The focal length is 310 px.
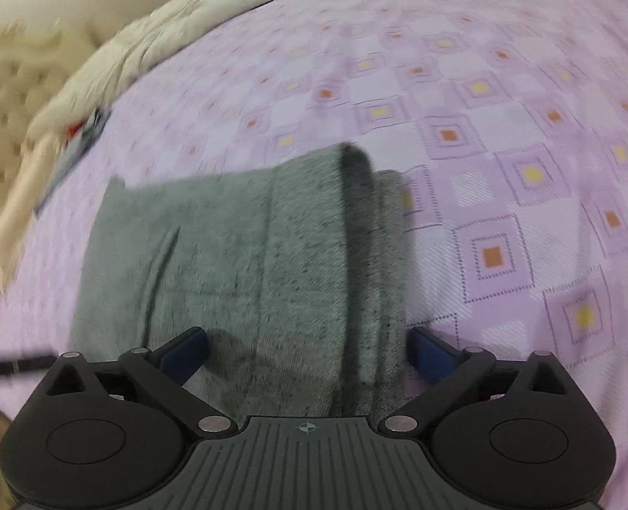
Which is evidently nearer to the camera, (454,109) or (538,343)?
(538,343)

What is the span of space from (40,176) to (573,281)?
1.17 metres

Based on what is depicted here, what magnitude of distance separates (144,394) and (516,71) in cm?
30.7

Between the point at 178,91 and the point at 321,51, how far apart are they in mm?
283

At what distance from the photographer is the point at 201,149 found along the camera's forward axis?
321 mm

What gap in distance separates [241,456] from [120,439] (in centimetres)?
2.5

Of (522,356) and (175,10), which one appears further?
(175,10)

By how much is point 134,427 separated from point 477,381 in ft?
0.28

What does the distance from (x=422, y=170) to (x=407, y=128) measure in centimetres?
4.2

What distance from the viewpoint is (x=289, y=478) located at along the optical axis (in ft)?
0.15

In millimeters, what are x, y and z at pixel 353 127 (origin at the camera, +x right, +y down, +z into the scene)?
(31, -100, 237)

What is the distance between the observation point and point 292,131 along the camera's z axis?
0.873 ft

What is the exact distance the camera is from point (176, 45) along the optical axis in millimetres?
661

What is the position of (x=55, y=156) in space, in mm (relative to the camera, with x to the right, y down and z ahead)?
(-836, -337, 759)

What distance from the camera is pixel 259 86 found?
1.112 feet

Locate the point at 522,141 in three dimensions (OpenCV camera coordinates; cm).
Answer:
(13.7, -7.7, 17.1)

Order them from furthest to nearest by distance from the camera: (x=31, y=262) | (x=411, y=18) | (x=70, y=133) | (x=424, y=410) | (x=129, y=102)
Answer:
1. (x=70, y=133)
2. (x=129, y=102)
3. (x=31, y=262)
4. (x=411, y=18)
5. (x=424, y=410)

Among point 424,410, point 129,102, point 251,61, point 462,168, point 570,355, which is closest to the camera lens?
point 424,410

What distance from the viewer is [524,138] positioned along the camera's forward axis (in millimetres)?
170

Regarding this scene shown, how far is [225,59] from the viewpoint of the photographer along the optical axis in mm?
445

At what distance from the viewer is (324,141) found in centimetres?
24.3

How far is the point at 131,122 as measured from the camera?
1.676 feet

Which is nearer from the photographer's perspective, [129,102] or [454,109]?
[454,109]
